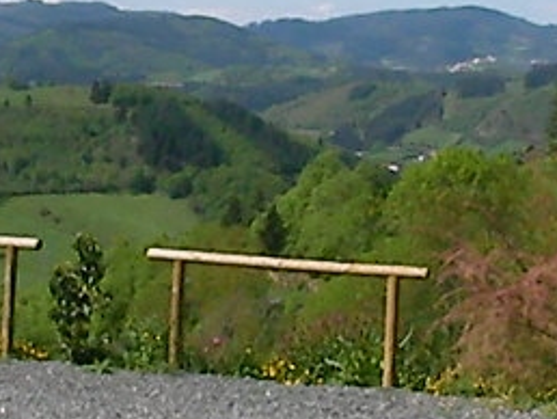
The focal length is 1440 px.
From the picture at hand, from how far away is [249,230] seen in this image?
57.6 metres

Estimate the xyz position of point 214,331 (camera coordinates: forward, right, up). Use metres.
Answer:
(12.68, -0.56, -1.06)

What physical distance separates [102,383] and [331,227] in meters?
34.0

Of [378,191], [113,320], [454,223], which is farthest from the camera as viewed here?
[378,191]

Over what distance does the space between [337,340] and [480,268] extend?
1.41m

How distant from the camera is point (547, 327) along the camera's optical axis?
38.8ft

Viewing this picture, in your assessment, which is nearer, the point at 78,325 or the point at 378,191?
the point at 78,325

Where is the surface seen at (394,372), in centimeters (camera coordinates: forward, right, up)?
(1144, 91, -129)

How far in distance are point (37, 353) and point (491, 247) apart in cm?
452

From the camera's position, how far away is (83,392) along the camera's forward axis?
1095 cm

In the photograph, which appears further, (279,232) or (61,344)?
(279,232)

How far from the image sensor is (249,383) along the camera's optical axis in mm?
11455

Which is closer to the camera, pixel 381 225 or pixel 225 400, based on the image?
pixel 225 400

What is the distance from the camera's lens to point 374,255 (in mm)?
25456

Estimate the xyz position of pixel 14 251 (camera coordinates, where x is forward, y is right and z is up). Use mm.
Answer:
(12663, -2306, -365)

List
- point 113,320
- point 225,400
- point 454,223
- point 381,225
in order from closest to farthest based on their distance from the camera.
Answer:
point 225,400, point 113,320, point 454,223, point 381,225

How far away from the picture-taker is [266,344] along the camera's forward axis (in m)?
12.4

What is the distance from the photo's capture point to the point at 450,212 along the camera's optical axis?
67.1ft

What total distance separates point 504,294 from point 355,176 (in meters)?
42.5

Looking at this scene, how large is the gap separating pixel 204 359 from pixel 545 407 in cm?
299

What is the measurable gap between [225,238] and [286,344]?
3443cm

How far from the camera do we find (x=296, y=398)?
10.9 meters

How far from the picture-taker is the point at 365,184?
5255 centimetres
